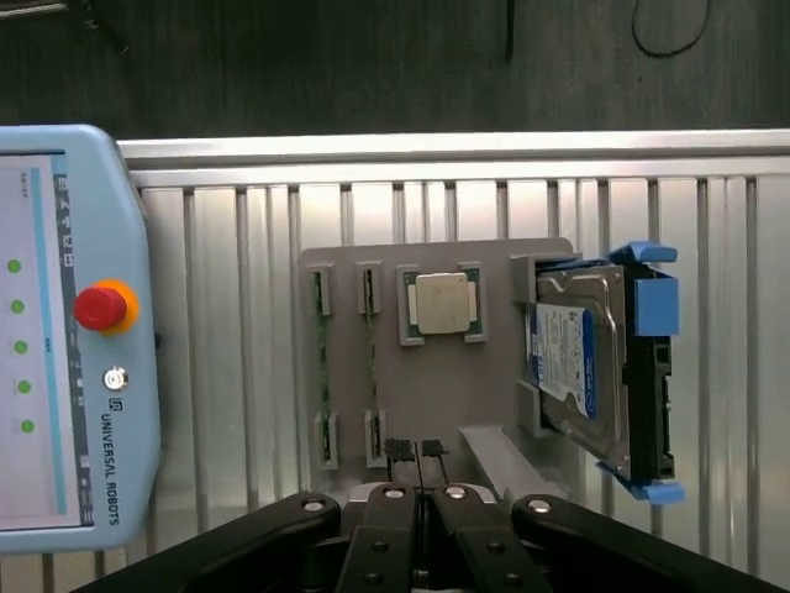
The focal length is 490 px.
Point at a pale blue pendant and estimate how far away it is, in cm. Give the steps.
Position in the image: (74, 335)
Opposite edges: (80, 125), (80, 550)
Apparent size = 550 - 125 = 425 px
True size ≈ 29.4 cm
Depth = focal length * true size / apparent size = 490 * 29.4 / 425 = 33.9 cm
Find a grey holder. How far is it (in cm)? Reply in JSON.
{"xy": [432, 384], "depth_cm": 36.8}
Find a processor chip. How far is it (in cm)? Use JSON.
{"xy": [443, 303], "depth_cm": 35.4}
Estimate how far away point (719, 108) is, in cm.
126.2
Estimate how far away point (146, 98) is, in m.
1.189
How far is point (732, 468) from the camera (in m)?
0.388
